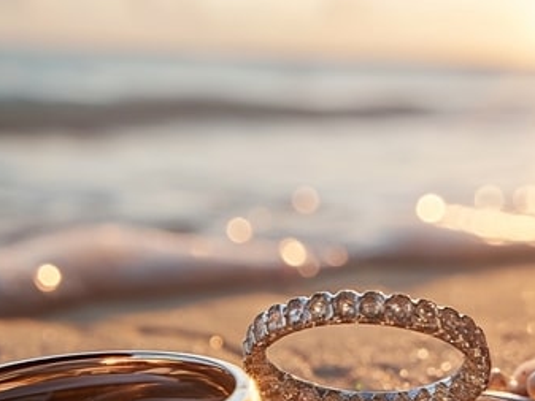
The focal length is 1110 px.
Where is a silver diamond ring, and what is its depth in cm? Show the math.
Position in the image: (375, 316)
Endpoints: (245, 351), (489, 363)
Apparent span = √((489 − 245)² + (363 − 351)²) = 244 px
True span ≈ 1.9 cm
Depth = focal length × true span / apparent span = 1110 × 1.9 / 244 = 8.6 cm
